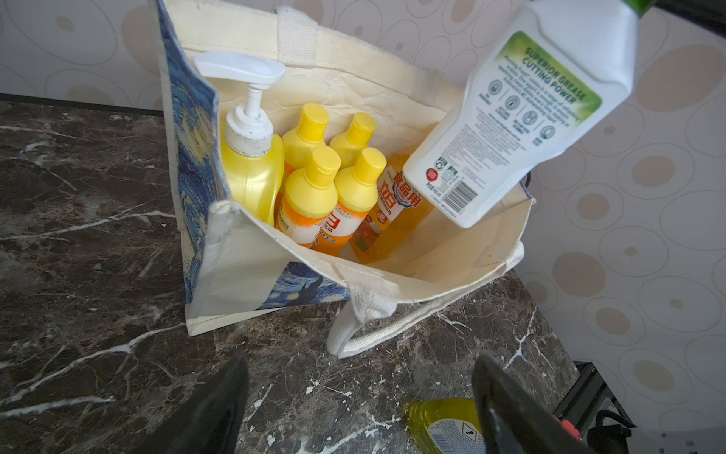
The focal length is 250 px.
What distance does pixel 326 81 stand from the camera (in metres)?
0.25

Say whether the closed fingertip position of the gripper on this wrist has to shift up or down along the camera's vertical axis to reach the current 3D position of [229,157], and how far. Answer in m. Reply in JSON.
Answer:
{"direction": "up", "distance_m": 0.101}

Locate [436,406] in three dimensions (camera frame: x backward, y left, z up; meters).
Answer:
(-0.337, -0.102, -0.223)

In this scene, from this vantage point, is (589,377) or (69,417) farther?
(589,377)

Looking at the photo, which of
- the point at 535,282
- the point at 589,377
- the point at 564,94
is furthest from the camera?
the point at 535,282

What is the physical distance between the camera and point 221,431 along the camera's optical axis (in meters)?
0.08

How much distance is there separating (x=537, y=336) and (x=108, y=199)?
843 mm

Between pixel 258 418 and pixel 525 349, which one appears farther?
pixel 525 349

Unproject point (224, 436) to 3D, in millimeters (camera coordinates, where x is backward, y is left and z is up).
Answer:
(-80, 43, -62)

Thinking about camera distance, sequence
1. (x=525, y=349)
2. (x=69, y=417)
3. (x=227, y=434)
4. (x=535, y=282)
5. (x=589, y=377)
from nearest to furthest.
(x=227, y=434), (x=69, y=417), (x=525, y=349), (x=589, y=377), (x=535, y=282)

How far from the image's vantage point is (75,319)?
277 millimetres

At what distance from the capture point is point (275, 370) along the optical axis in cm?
33.3

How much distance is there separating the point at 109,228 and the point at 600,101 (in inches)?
20.42

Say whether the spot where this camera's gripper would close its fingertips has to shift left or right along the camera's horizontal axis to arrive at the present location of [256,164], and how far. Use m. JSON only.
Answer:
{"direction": "left", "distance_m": 0.085}

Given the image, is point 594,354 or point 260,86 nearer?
point 260,86

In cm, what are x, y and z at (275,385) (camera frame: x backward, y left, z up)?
(-32.5, 10.8, -19.0)

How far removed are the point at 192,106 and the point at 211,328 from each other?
0.934ft

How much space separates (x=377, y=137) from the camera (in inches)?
13.53

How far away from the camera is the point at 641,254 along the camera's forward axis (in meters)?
0.54

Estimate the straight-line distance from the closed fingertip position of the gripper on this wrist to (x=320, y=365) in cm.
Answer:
30.1

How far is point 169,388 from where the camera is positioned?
0.923 ft

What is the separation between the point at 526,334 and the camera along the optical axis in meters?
0.58

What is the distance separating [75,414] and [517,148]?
457 millimetres

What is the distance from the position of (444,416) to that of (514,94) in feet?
1.11

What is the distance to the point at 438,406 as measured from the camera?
33.5cm

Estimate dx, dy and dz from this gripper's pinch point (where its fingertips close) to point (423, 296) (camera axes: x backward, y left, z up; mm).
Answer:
(-79, -43, 5)

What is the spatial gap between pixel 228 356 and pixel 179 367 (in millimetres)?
52
